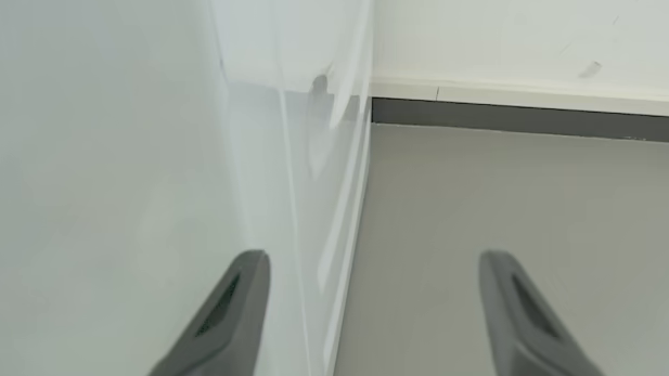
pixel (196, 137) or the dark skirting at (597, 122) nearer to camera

Pixel (196, 137).

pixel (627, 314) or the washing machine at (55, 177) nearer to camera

The washing machine at (55, 177).

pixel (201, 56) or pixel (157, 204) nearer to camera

Pixel (201, 56).

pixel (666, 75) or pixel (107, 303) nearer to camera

Pixel (107, 303).

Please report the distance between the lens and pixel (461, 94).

79.7 cm.

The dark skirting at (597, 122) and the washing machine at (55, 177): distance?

77.9 cm.

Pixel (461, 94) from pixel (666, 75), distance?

28.3 cm.

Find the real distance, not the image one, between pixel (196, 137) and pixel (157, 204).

3.5 cm.

